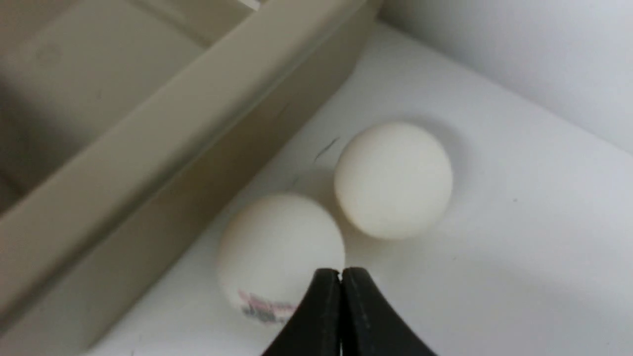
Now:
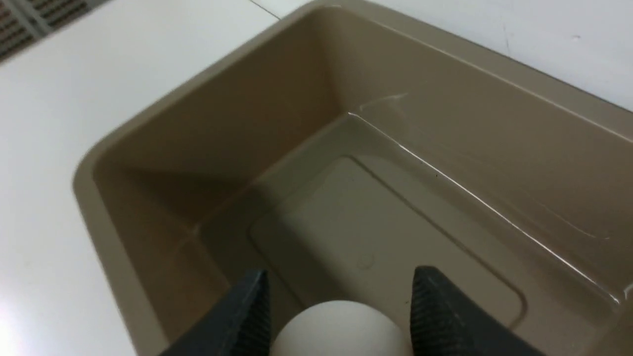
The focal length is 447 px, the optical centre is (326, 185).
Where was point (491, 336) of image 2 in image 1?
on the gripper
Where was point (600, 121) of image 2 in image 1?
out of view
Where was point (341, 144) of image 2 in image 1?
out of view
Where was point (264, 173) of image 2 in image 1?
out of view
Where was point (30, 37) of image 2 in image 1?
out of view
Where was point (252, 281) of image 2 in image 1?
on the gripper
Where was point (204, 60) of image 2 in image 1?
out of view
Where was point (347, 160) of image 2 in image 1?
out of view
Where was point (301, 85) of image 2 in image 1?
out of view
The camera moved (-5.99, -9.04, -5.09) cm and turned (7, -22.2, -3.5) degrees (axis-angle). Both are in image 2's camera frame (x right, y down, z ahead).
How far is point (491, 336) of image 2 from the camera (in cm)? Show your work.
Match in image 1: it moves with the camera, so can't triangulate
Estimated depth ~ 8.2 cm
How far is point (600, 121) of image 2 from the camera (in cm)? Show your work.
Match in image 1: out of view, so can't triangulate
Estimated depth ~ 20.0 cm
